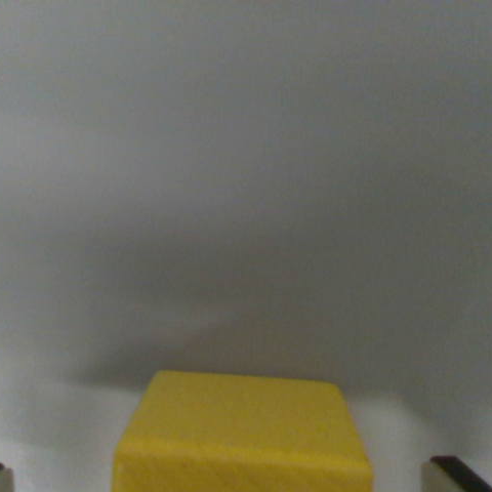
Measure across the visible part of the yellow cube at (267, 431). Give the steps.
Physical span ≈ 4.8 cm
Edge pixels: (126, 431), (355, 431)
Apparent span = 355 - 126 = 229 px
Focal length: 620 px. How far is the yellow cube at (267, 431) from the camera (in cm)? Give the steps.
Distance = focal length × physical span / apparent span = 620 × 4.8 / 229 = 13.0 cm
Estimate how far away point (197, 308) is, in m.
0.155
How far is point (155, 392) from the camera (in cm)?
14.6
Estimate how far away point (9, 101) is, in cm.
15.0
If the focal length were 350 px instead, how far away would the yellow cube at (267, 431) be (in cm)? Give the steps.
Distance = focal length × physical span / apparent span = 350 × 4.8 / 229 = 7.3 cm
